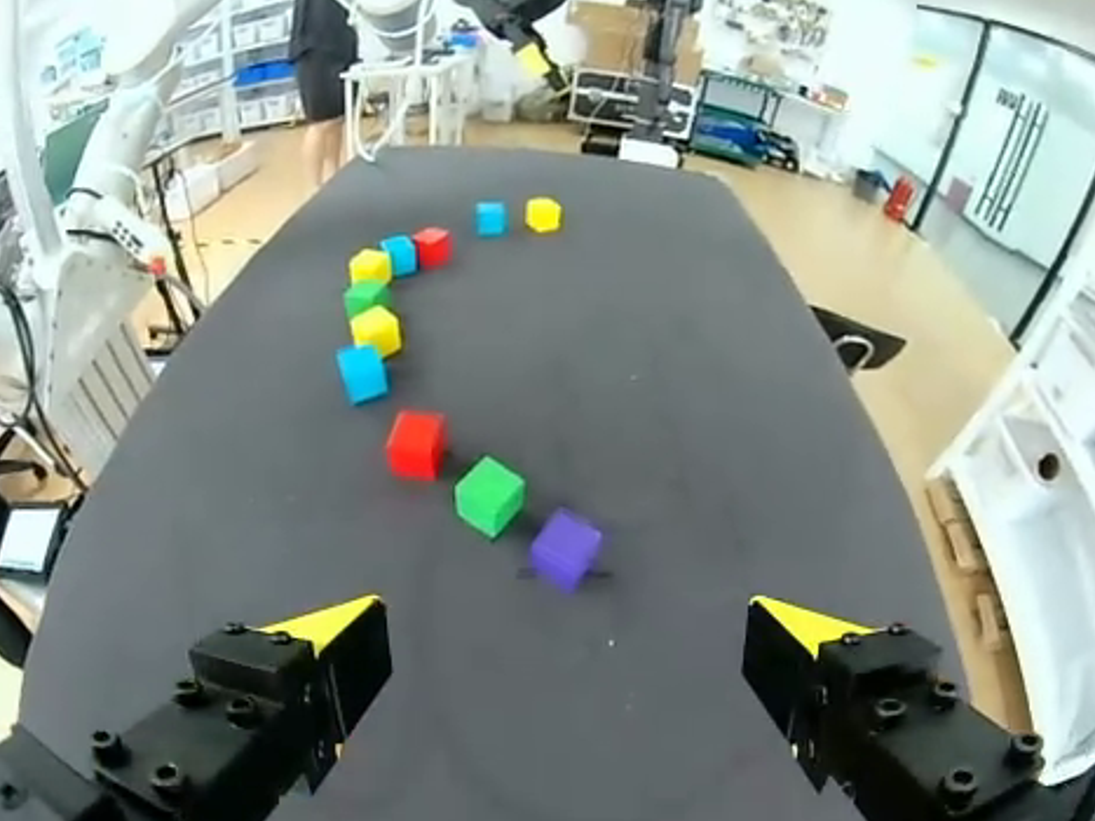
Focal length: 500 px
Query: teleop here, will the purple cube seen at (566,547) fit between the pads at 4.4 cm open?
Result: yes
Query: Do you think the purple cube seen at (566,547) or the yellow cube seen at (373,329) is closer to the camera?
Result: the purple cube
